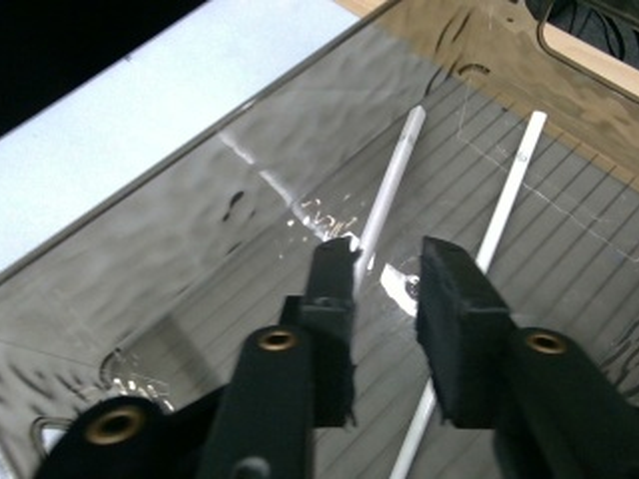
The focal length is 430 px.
- depth from camera for the spot at (350, 458)
Answer in centimeters. Tell me briefly.
- 17.0 cm or so.
- Any idea how far the spot at (130, 346) is from the spot at (462, 454) (centimeters)? Answer in a sentence.
- It comes to 15.0 cm.
- the depth at the spot at (302, 146) (centimeters)? Tell me briefly.
- Somewhere near 19.7 cm.
- The spot at (124, 236) is less than 10 cm from camera, true?
- no
- Range to the spot at (452, 346) (centimeters)? Tell me briefly.
- Looks like 7.8 cm.
- The spot at (130, 346) is how far from the camera (centimeters)? Answer in a sentence.
- Its depth is about 20.2 cm.
- The spot at (244, 128) is how far from the camera (centimeters)? Answer in a sentence.
- It's roughly 16.6 cm from the lens.
- what is distance of the spot at (462, 454) to the camera
Answer in centimeters. Tell me briefly.
- Depth: 16.4 cm.
